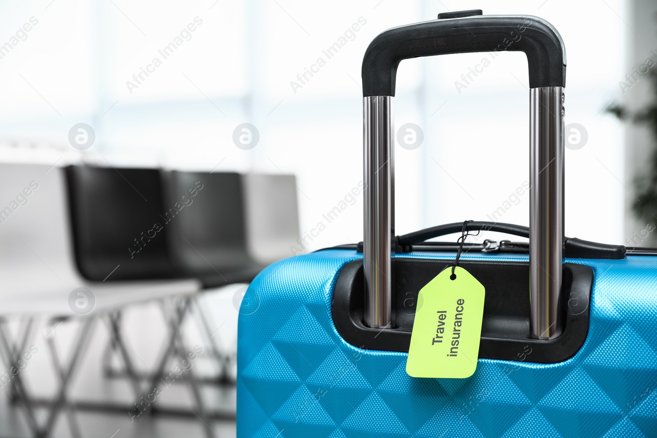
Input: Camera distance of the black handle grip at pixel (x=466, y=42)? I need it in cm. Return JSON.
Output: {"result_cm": 69.2}
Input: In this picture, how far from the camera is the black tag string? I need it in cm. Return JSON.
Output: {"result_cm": 71.1}
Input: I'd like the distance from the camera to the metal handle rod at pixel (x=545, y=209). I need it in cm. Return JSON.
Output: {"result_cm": 66.1}
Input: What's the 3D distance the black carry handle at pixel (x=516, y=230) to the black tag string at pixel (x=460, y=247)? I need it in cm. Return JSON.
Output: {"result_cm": 6.9}
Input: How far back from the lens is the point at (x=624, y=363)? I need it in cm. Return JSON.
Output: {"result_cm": 64.4}
